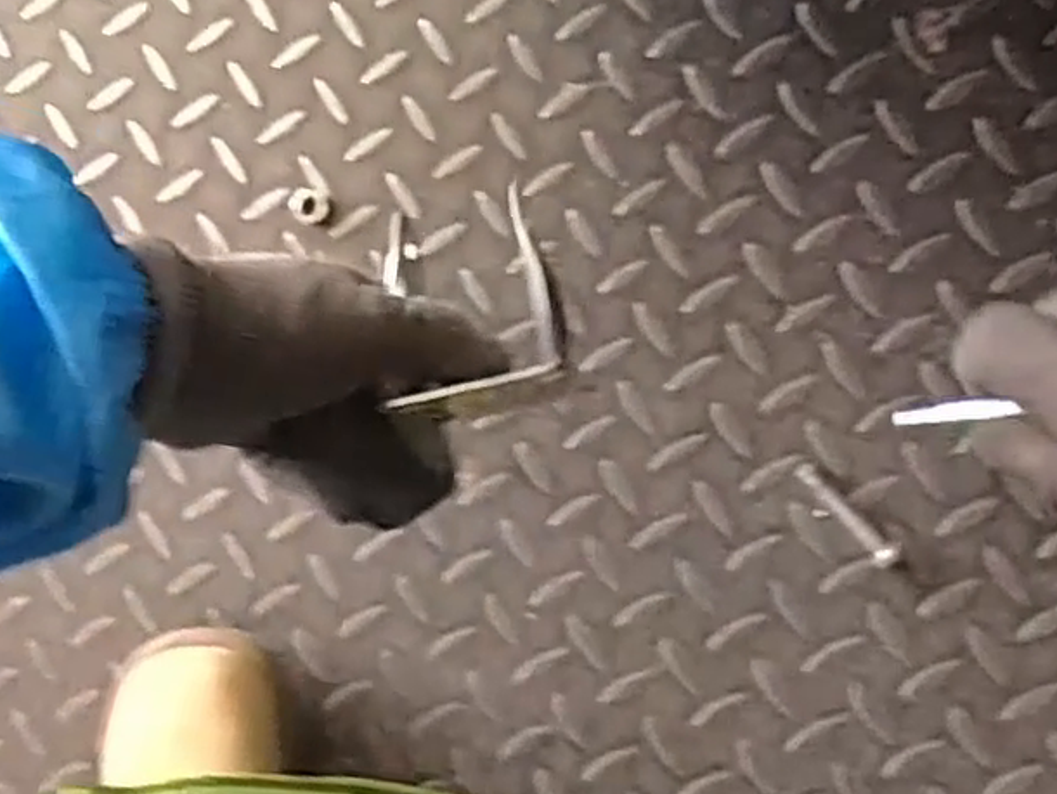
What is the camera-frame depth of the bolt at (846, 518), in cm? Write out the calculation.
Opposite edges: (796, 467), (898, 564)
Real span across the line of sight ≈ 6.8 cm
Span in pixels = √((898 - 796)² + (564 - 467)²) = 141 px
Focal length ≈ 1130 px
Depth = focal length × real span / span in pixels = 1130 × 6.8 / 141 = 54.5 cm
